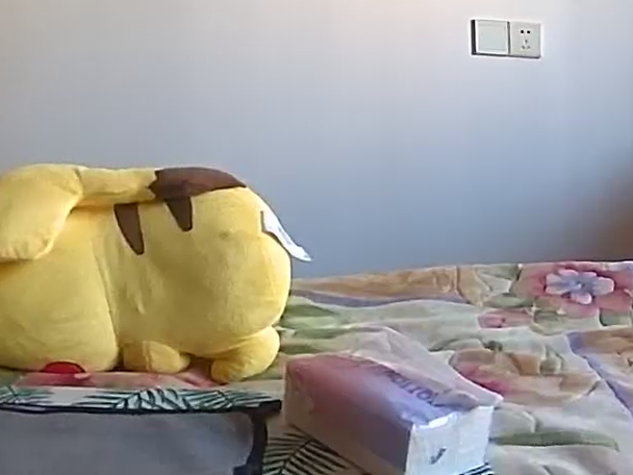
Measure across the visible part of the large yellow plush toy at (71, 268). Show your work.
Actual span ≈ 21.3 cm
Edges: (71, 166), (72, 362)
Span in the image = √((72 - 71)² + (362 - 166)²) = 196 px
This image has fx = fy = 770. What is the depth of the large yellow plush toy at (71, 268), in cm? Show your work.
Depth = focal length × actual span / span in the image = 770 × 21.3 / 196 = 83.7 cm
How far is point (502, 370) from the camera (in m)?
0.78
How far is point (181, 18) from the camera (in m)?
1.68
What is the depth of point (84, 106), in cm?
176.9
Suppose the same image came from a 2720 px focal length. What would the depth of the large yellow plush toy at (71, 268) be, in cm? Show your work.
Depth = focal length × actual span / span in the image = 2720 × 21.3 / 196 = 295.6 cm
